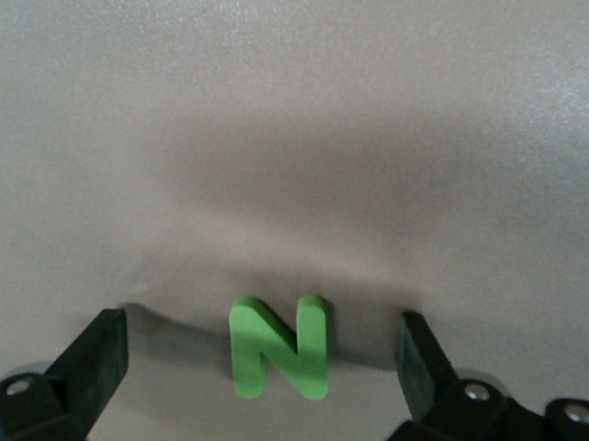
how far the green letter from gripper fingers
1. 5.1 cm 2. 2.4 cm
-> 2.
